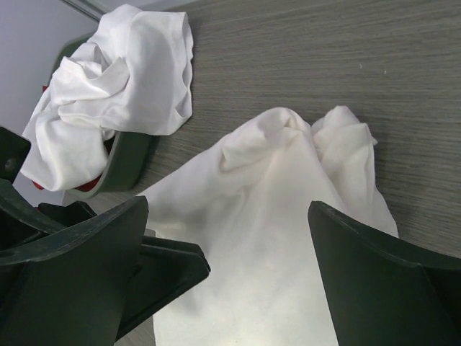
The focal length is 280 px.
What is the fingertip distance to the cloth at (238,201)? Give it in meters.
0.088 m
